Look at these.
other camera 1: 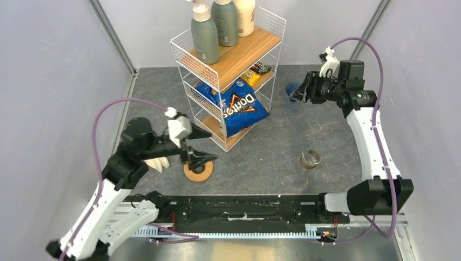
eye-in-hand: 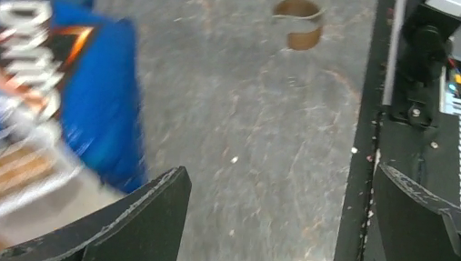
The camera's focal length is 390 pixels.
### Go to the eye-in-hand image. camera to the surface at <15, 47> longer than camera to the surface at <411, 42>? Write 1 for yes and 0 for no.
0

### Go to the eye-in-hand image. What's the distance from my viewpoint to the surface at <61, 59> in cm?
28.1 cm

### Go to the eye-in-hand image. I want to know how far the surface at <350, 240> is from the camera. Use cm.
45.7 cm

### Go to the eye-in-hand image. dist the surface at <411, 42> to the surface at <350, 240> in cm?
26.9 cm

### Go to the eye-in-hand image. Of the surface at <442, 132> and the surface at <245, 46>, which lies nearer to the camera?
the surface at <442, 132>

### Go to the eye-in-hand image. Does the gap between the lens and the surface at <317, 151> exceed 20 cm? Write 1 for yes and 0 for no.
1

